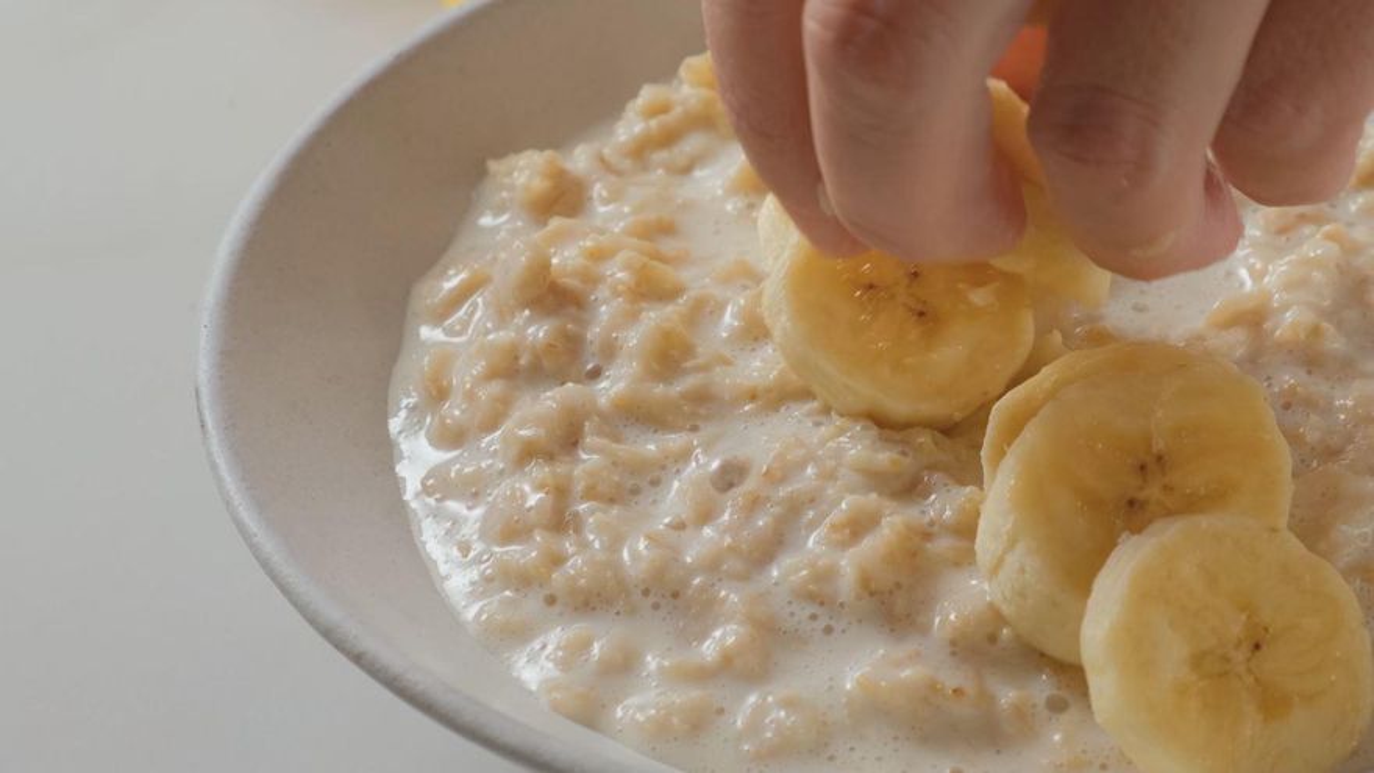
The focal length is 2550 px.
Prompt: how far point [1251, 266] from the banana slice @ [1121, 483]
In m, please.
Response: Around 0.063 m.

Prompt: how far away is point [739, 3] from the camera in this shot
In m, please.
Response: 0.243 m or so.

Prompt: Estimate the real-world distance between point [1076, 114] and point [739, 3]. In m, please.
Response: Just about 0.037 m.

